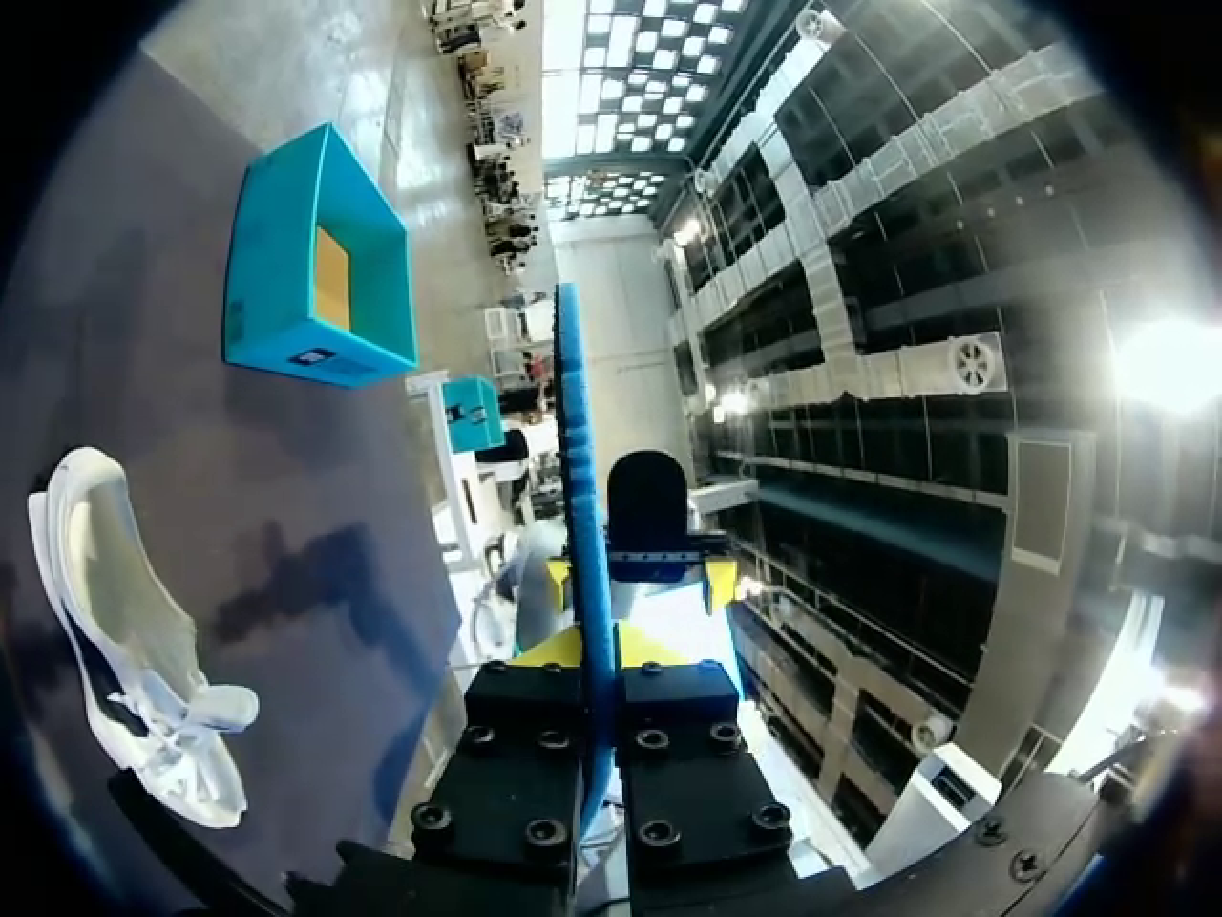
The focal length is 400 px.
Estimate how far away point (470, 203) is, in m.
6.537
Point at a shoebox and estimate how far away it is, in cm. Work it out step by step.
Position in the image: (472, 409)
Opposite edges: (467, 379), (479, 449)
Span in pixels = √((479 - 467)² + (449 - 379)²) = 71 px
True span ≈ 28.0 cm
Distance = focal length · true span / span in pixels = 400 · 28.0 / 71 = 157.7 cm
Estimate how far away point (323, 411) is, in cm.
52.4
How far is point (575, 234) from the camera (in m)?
8.533
